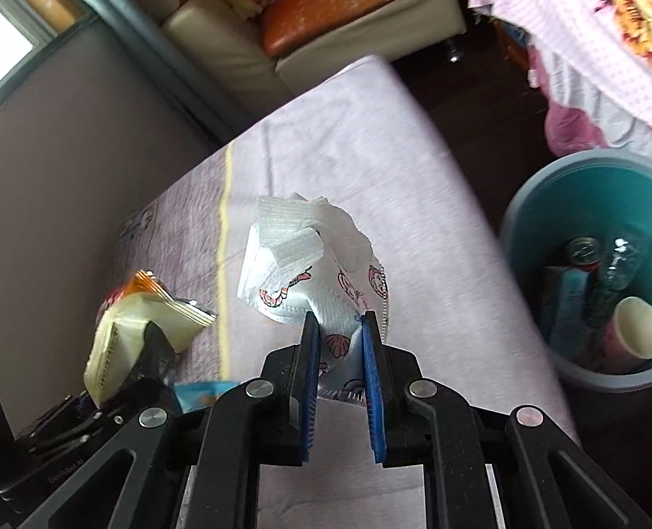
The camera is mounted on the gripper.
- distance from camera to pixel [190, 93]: 96.7 centimetres
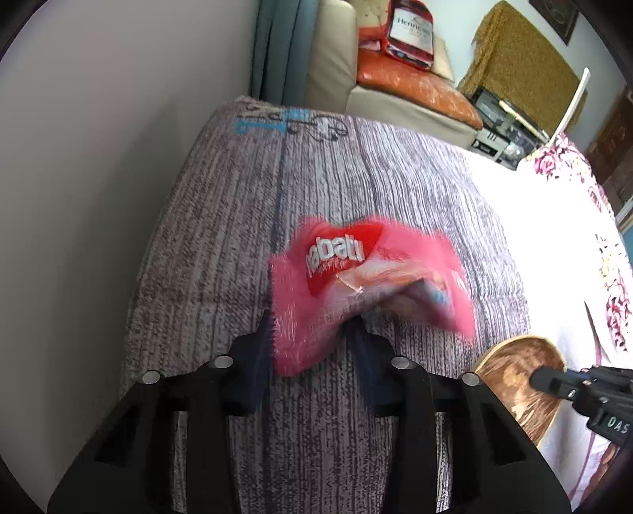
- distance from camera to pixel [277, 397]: 11.3 centimetres
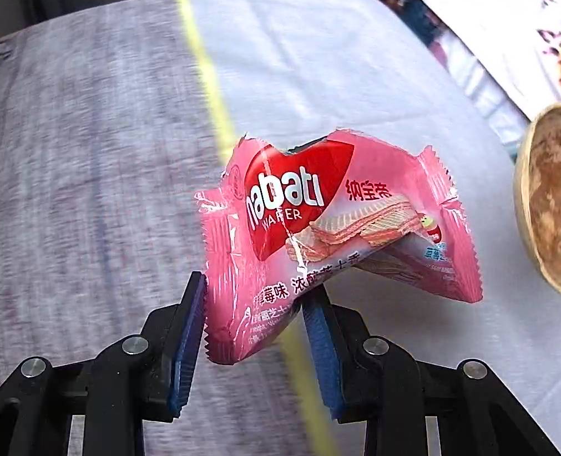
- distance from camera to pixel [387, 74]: 28.1 centimetres
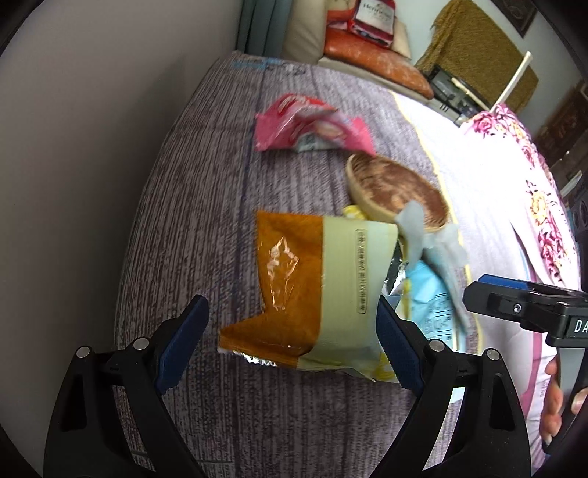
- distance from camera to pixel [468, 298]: 10.4 centimetres
